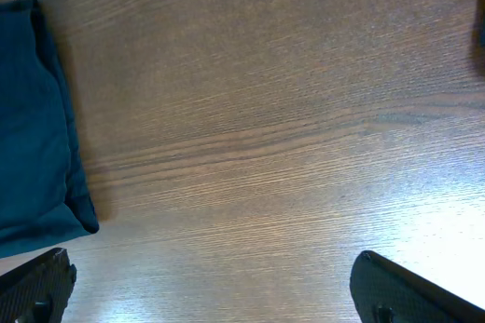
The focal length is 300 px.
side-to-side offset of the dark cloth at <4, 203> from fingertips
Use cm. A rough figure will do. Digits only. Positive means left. 26
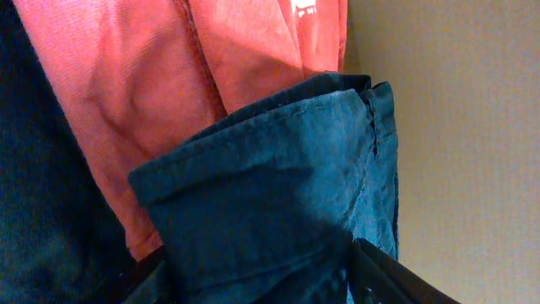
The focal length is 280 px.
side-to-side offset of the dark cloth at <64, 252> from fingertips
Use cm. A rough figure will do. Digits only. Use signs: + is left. 6
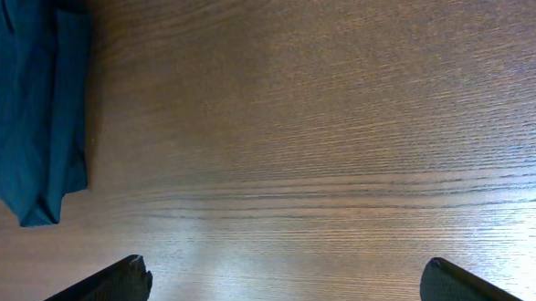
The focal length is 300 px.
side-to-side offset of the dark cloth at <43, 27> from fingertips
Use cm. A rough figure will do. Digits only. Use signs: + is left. 21
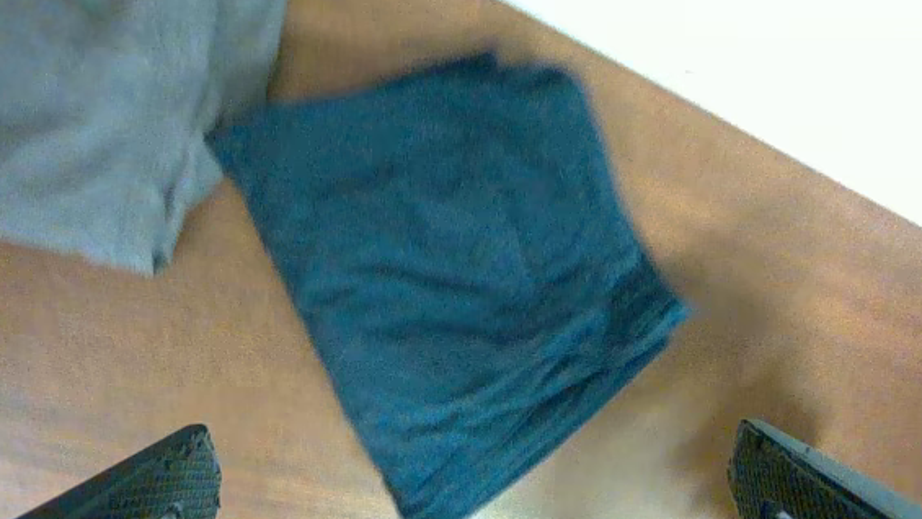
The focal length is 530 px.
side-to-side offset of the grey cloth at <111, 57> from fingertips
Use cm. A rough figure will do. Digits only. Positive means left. 23
